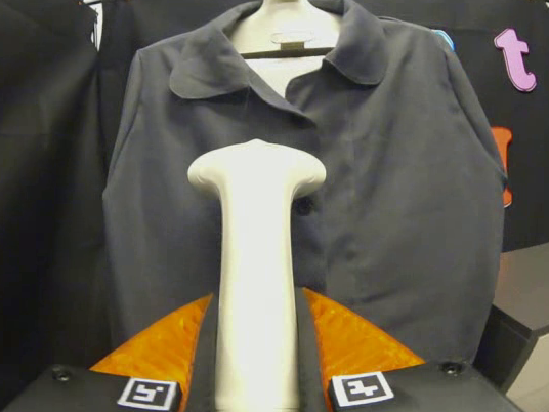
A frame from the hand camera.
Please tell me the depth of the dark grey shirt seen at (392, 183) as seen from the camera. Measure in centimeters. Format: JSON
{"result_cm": 34.2}

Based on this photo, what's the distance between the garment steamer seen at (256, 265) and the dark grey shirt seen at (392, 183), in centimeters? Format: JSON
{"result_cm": 24.9}

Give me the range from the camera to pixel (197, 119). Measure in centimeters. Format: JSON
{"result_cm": 34.4}

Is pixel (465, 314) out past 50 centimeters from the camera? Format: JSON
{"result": false}

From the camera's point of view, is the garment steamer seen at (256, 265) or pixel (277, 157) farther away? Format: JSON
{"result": "pixel (277, 157)"}

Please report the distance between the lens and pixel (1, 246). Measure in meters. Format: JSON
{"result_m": 0.574}

